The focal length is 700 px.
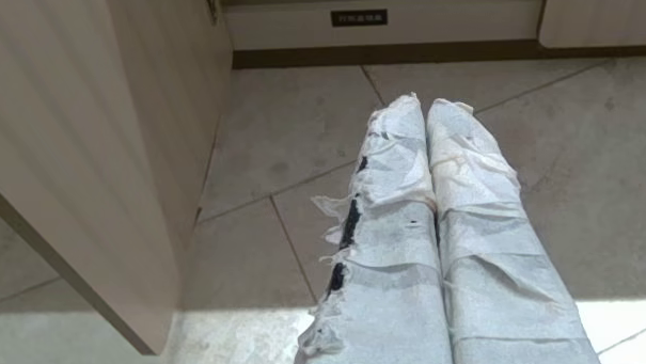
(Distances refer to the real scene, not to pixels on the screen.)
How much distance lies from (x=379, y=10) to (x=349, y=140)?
170 mm

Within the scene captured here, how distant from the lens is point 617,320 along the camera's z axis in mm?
738

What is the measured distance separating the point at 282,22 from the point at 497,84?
0.30 m

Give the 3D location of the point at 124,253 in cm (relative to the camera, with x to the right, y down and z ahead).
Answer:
(-17.8, 6.4, 63.9)

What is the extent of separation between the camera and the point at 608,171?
83.7cm

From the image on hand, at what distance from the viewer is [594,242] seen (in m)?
0.79

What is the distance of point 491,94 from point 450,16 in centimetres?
12.2

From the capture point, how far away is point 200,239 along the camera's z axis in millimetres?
850

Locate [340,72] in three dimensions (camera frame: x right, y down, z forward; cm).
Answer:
(2.5, -15.4, 96.5)

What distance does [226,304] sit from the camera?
0.80m

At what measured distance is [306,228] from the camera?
84.3 cm

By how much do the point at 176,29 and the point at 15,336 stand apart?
0.39 m

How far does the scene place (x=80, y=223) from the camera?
563mm

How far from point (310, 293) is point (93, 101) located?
344 millimetres

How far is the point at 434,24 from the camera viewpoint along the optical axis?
0.89 metres

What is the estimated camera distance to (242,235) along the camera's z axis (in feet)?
2.78

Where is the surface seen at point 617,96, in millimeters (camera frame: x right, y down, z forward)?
(393, -114, 896)

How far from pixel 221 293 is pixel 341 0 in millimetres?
386
